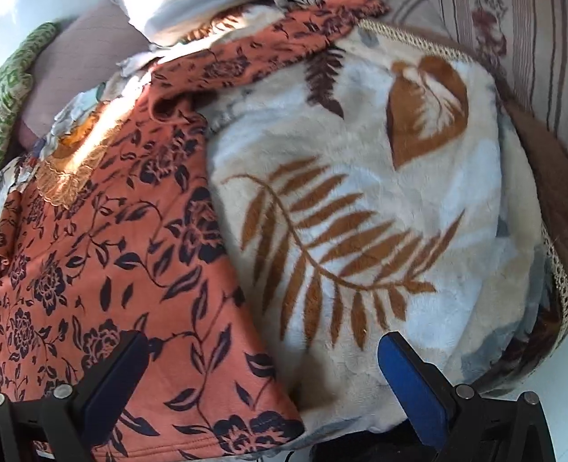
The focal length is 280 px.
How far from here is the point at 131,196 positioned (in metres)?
0.266

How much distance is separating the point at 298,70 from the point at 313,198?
188mm

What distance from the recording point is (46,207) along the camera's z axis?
33.4cm

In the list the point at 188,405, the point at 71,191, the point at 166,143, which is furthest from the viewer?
the point at 71,191

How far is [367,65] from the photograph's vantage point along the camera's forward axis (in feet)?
0.894

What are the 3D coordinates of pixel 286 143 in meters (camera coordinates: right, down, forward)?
(0.003, -0.072, 0.218)

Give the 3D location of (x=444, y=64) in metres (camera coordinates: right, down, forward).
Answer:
(0.171, -0.177, 0.214)

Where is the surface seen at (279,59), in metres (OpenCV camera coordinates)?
(-0.001, -0.216, 0.300)

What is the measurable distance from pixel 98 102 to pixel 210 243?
50.9 centimetres

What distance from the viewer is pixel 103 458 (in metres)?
0.150

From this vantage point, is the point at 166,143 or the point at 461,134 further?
the point at 166,143

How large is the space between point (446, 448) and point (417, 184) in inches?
7.09

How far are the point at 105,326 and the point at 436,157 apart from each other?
31.8 cm

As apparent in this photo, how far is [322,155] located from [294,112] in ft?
0.214

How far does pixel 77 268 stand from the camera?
0.763ft

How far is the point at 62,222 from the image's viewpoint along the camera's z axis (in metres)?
0.299

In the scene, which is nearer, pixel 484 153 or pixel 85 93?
pixel 484 153

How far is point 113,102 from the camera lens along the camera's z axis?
1.301 feet

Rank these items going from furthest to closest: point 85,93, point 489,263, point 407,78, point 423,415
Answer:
point 85,93 > point 407,78 > point 489,263 > point 423,415

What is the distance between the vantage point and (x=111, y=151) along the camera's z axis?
33.4cm

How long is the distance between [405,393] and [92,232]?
309 millimetres

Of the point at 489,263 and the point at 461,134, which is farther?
the point at 461,134

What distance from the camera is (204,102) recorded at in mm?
316
